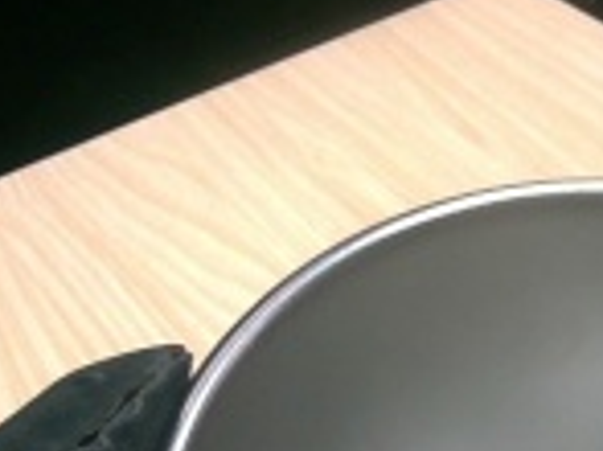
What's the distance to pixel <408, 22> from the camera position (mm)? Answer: About 506 millimetres.
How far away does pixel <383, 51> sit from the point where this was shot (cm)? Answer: About 48.6 centimetres.
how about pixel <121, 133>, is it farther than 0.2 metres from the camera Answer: Yes.
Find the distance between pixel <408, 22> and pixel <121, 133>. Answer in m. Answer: About 0.164 metres.
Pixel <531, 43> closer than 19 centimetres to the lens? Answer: No.
